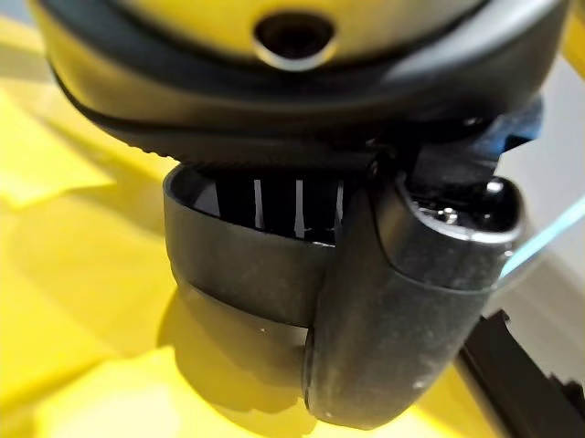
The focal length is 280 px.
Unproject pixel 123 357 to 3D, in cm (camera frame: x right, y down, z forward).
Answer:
(-6.4, 4.4, 10.2)

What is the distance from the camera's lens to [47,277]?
0.105 meters

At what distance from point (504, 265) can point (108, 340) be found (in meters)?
0.126

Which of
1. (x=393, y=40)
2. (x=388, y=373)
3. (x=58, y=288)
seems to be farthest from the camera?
(x=58, y=288)

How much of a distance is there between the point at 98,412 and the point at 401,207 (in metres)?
0.111

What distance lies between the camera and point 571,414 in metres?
0.164

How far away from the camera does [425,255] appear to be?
2.25 inches

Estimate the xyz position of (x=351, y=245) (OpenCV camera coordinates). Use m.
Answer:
(0.012, 0.003, 0.068)

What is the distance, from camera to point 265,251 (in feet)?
0.280

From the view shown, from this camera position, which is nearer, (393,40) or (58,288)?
(393,40)

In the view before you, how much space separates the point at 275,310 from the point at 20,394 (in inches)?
3.16

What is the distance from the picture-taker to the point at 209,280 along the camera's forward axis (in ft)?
0.315

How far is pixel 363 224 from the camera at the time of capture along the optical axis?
6.4 cm

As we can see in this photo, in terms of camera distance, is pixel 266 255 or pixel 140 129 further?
pixel 266 255

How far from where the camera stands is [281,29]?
4.6 centimetres

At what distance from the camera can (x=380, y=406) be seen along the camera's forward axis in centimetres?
8.3

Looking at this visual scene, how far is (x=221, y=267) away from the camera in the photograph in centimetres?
9.3

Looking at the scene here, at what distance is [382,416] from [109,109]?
0.108 meters

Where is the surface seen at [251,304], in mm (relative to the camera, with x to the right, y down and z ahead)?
(-18, 24, 95)

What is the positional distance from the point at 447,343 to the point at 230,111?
0.072m

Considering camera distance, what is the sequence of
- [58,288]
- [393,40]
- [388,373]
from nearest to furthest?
[393,40] < [388,373] < [58,288]
